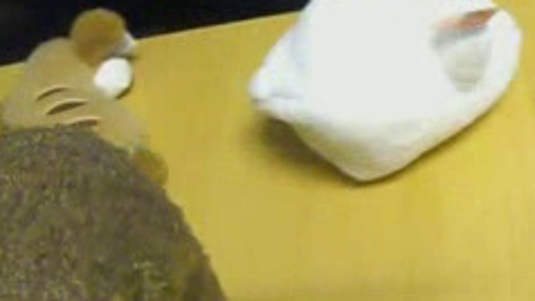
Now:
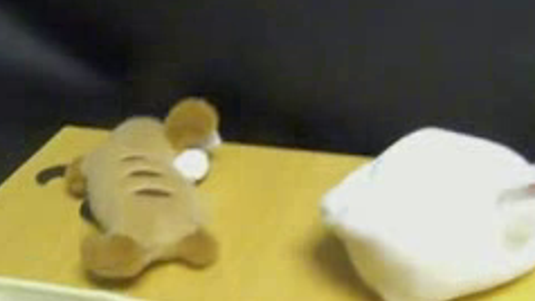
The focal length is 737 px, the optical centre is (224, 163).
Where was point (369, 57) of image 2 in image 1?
out of view
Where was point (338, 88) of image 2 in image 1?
out of view
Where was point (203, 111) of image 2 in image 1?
[106, 19]
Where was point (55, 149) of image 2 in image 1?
out of view
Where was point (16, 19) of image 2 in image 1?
out of view
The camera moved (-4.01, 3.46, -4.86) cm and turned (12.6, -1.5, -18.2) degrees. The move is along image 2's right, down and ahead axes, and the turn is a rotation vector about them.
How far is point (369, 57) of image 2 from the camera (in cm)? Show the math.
Same point in image 1: out of view, so can't triangulate
Estimated depth ≈ 75.8 cm
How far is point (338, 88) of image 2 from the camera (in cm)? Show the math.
Same point in image 1: out of view, so can't triangulate
Estimated depth ≈ 79.2 cm
